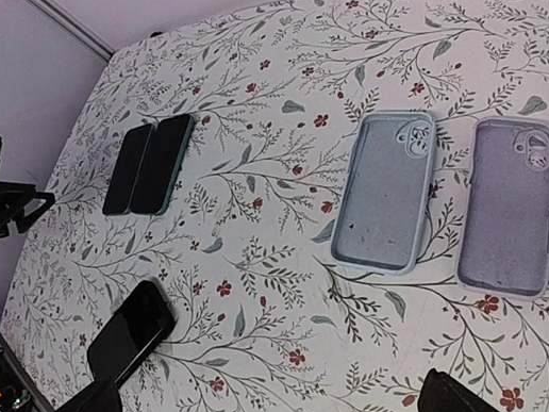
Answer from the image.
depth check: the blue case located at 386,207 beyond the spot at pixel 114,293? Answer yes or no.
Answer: no
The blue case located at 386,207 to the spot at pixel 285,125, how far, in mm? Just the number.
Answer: 156
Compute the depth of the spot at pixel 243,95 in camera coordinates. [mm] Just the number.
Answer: 454
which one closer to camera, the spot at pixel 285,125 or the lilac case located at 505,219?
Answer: lilac case located at 505,219
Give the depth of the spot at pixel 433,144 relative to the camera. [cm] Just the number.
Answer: 29.0
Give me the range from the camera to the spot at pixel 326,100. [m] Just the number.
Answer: 0.383
